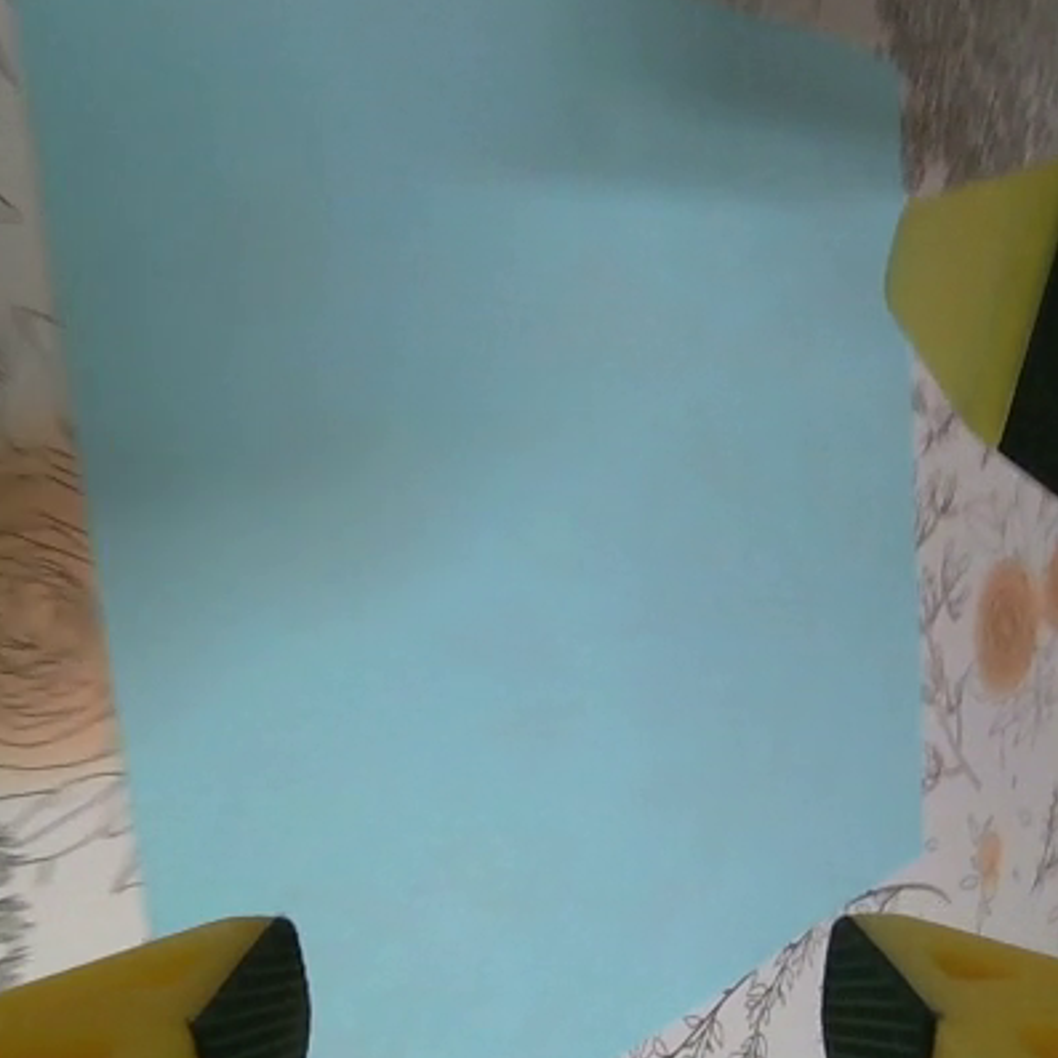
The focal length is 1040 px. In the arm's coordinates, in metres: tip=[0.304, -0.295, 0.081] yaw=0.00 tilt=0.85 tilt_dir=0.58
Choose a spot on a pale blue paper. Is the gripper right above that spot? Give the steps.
Pale blue paper: pixel (491, 379)
Where the gripper would land: (234, 830)
Gap right in the image ≈ 0.044 m
Gap up in the image ≈ 0.065 m
Image right, in the arm's axes = (cos(yaw), sin(yaw)) = (cos(0.00), sin(0.00)) = (1.000, 0.000)
Image up, in the arm's axes = (-sin(yaw), cos(yaw)) = (0.000, 1.000)
Move = gap right * image right + gap up * image up = 0.044 * (1.000, 0.000) + 0.065 * (0.000, 1.000) = (0.044, 0.065) m
New position = tip + move = (0.304, -0.295) + (0.044, 0.065) = (0.348, -0.230) m
Length of the move = sqrt(0.044^2 + 0.065^2) = 0.078 m
Lined up (within 0.02 m)? 0.078 >= 0.02, so no
